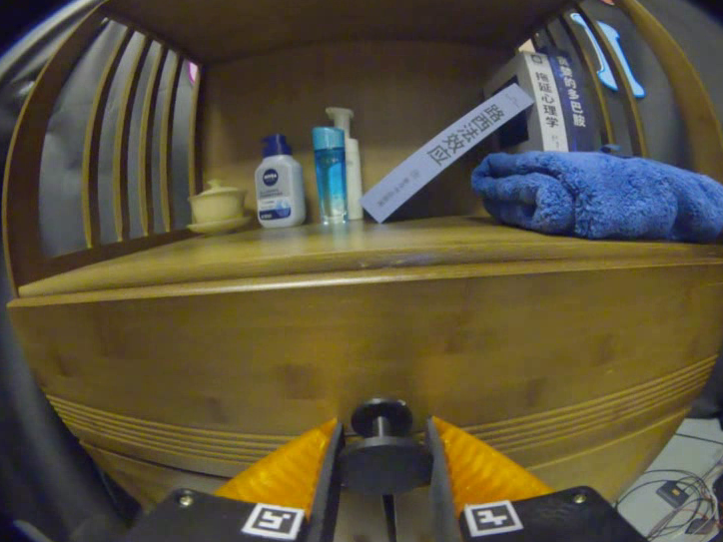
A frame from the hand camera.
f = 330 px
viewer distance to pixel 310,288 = 12.4 cm.
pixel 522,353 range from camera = 12.8 cm.
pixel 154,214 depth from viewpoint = 35.7 cm.
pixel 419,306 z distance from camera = 12.4 cm.
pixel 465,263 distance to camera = 13.1 cm.
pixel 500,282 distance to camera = 12.3 cm.
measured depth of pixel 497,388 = 13.0 cm.
